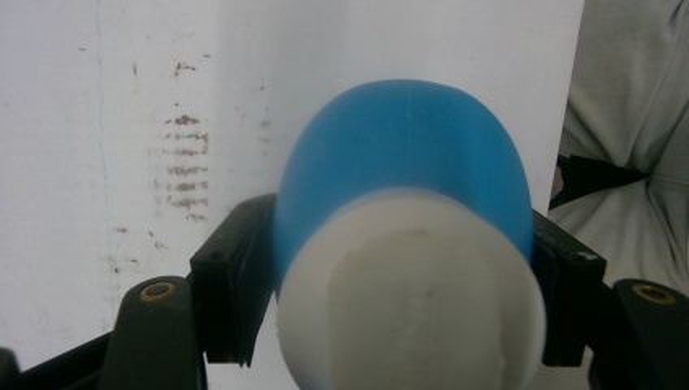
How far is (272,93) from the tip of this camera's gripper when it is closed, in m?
0.144

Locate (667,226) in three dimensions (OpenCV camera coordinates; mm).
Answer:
(305, 30, 328)

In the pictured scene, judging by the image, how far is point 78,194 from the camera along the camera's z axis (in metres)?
0.250

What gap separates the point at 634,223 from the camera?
342 mm

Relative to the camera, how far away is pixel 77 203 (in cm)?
25.2

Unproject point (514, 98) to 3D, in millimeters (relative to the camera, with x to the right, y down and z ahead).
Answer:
(103, -58, 210)

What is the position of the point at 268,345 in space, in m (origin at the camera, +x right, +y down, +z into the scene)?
(-0.054, 0.109, 0.253)

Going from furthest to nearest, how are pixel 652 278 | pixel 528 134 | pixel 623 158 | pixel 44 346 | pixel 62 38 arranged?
pixel 623 158
pixel 652 278
pixel 44 346
pixel 62 38
pixel 528 134

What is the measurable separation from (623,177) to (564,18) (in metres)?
0.287

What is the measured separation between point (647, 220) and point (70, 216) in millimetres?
503

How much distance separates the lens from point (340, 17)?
213mm

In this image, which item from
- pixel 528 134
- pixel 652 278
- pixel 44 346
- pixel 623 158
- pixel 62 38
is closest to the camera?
pixel 528 134

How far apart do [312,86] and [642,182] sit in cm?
36.9

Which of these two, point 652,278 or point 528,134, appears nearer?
point 528,134

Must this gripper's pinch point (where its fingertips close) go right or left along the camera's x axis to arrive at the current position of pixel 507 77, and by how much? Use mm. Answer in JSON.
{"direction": "right", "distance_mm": 88}

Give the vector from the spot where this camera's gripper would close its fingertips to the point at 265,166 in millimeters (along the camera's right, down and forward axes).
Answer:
(-62, -25, 120)

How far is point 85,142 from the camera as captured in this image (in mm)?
244

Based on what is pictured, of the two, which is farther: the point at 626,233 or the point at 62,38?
the point at 626,233

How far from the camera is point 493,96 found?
0.211m

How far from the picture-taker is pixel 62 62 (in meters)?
0.236

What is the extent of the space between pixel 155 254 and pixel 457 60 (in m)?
0.242

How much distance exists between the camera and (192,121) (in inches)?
9.18

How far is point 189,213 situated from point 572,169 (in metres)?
0.463

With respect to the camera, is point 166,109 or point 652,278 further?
point 652,278

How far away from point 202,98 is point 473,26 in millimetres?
175

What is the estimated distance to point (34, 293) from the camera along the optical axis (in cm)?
26.8

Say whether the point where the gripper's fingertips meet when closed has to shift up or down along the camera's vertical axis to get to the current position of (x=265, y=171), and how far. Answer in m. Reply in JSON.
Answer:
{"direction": "up", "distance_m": 0.022}
